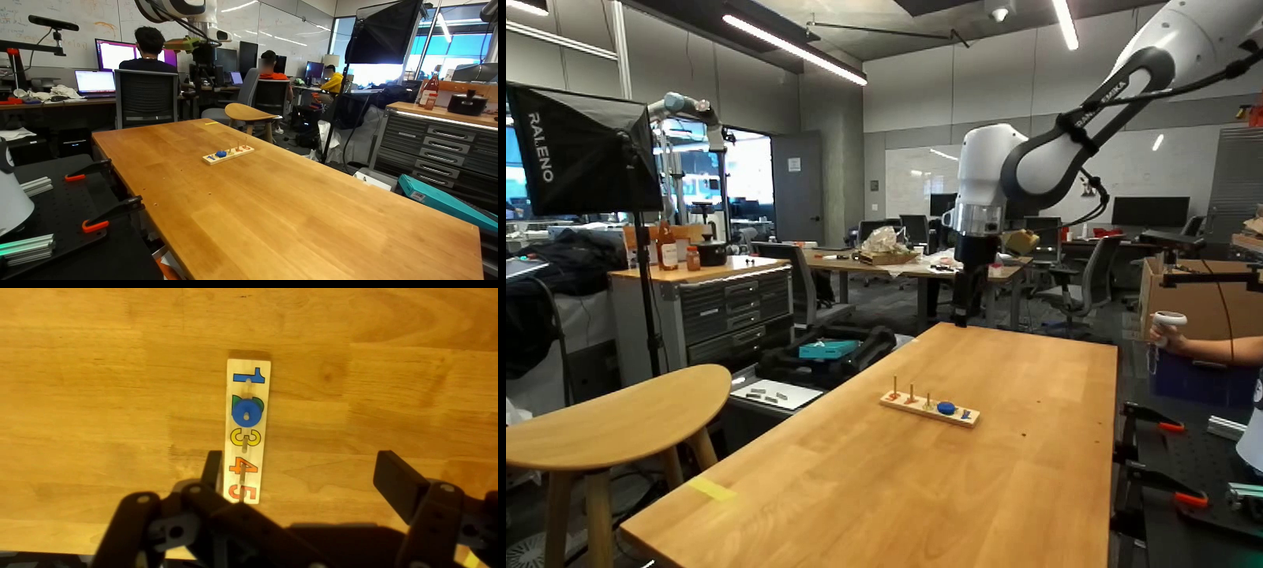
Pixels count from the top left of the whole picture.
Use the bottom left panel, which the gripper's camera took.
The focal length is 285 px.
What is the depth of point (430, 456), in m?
0.397
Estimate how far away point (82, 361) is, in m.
0.362
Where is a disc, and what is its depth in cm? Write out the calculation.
Position in the image: (254, 413)
Edges: (236, 403), (256, 423)
Apparent span = sqrt((256 - 236)**2 + (423 - 403)**2) = 28 px
Physical span ~ 3.7 cm
Distance = focal length * physical span / apparent span = 285 * 3.7 / 28 = 37.7 cm
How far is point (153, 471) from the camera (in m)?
0.424
